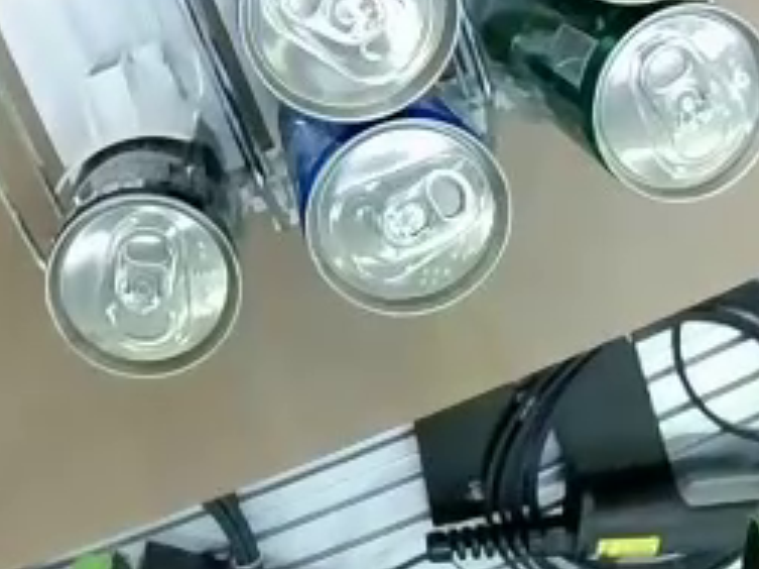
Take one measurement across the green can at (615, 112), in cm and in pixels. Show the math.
Physical size: about 4.0 cm
Opposite edges: (605, 168), (634, 10)
Size in pixels = sqrt((634 - 605)^2 + (168 - 10)^2) = 161 px
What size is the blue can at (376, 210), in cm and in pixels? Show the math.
Physical size: about 5.1 cm
Opposite edges: (303, 218), (510, 196)
Size in pixels = sqrt((510 - 303)^2 + (218 - 196)^2) = 208 px
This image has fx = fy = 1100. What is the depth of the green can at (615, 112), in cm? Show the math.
Depth = focal length * physical size / size in pixels = 1100 * 4.0 / 161 = 27.3 cm
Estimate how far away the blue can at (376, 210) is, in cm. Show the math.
Depth = focal length * physical size / size in pixels = 1100 * 5.1 / 208 = 27.0 cm
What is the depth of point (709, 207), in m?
0.436
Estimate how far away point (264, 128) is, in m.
0.391
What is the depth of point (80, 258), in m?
0.279
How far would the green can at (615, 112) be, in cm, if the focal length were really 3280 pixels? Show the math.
Depth = focal length * physical size / size in pixels = 3280 * 4.0 / 161 = 81.5 cm
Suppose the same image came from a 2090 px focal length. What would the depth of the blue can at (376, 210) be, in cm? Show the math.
Depth = focal length * physical size / size in pixels = 2090 * 5.1 / 208 = 51.2 cm
